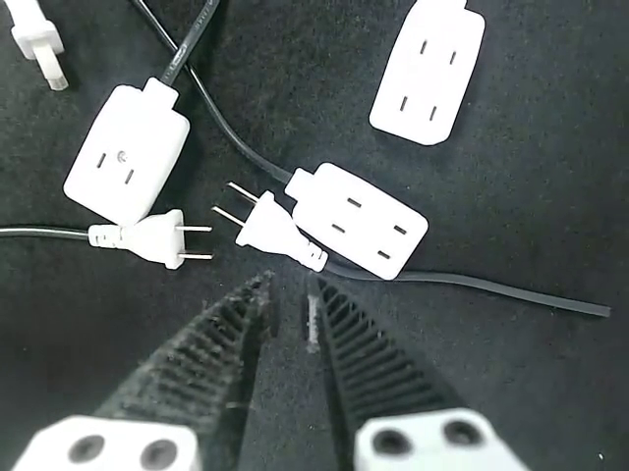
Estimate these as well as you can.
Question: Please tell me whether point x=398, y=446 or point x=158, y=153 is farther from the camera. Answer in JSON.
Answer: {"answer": "point x=158, y=153"}

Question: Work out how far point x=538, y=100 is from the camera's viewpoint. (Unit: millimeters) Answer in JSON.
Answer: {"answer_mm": 185}

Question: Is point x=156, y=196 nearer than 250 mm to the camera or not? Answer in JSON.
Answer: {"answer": true}

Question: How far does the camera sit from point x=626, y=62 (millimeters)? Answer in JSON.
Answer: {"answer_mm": 182}

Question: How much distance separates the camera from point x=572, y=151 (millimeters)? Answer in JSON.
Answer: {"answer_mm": 188}

